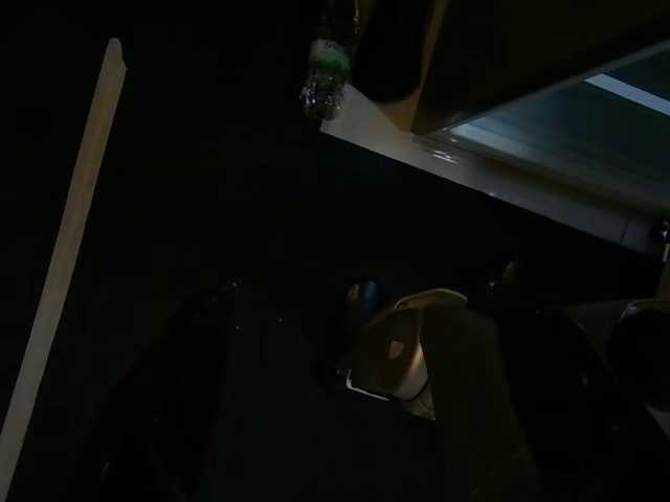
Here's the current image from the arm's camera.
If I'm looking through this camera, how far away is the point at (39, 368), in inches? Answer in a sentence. The range from the camera to the point at (39, 368) is 21.2 in.
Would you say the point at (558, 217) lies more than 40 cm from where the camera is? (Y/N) Y.
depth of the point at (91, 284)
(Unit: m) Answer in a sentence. From the lens, the point at (91, 284) is about 0.541 m away.
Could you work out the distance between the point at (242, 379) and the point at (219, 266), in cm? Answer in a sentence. distance from the point at (242, 379) to the point at (219, 266) is roughly 16.5 cm
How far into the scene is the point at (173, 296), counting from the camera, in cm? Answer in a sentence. From where the picture was taken, the point at (173, 296) is about 57.3 cm away.
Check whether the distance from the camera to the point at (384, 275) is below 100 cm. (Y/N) Y.
